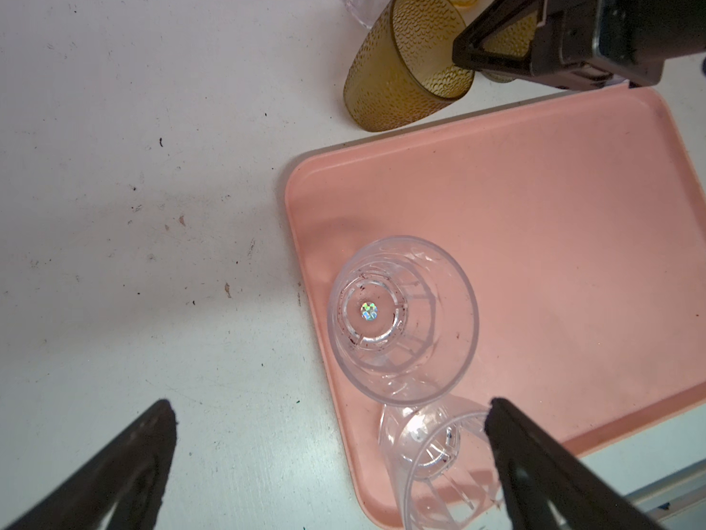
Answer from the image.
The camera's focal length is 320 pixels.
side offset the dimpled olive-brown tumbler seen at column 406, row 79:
Right: 49 millimetres.
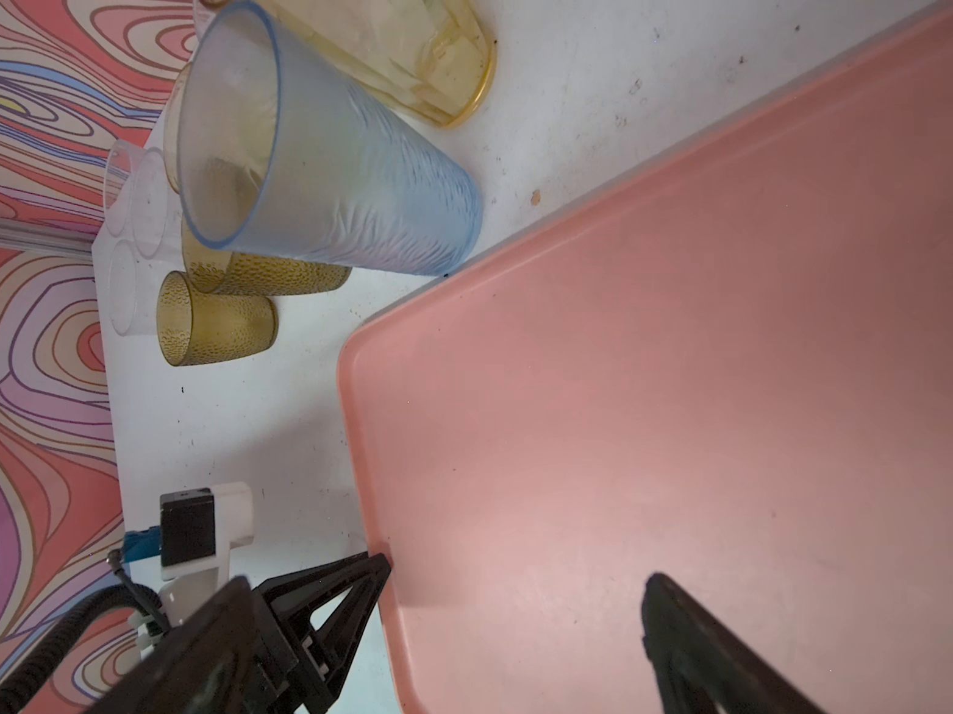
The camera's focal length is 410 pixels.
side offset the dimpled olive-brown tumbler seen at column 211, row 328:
Left: 190 millimetres.
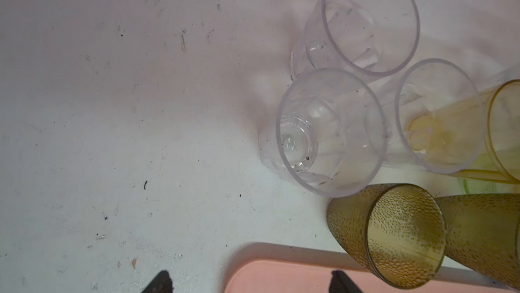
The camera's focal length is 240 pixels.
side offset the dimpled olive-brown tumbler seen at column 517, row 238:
Right: 204 millimetres.
